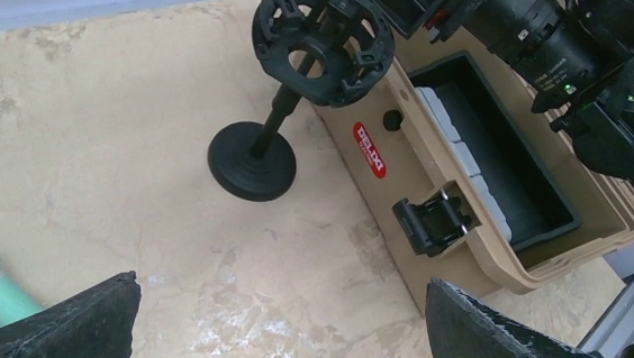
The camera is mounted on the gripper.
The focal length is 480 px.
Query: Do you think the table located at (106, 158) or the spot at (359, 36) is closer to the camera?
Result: the spot at (359, 36)
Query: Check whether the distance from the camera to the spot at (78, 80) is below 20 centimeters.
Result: no
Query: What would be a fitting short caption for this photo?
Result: Open tan case beside a black stand
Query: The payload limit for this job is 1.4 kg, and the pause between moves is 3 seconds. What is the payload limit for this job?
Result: The payload limit for this job is 1.4 kg.
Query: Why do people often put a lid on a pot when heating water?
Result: A lid keeps heat in, so the water boils sooner.
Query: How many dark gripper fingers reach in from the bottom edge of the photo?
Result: Two dark gripper fingers reach in from the bottom edge.
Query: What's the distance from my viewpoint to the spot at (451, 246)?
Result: roughly 46.8 centimeters
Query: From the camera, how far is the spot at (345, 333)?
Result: roughly 52.2 centimeters
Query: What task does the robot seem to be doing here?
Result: Handling items around an open case
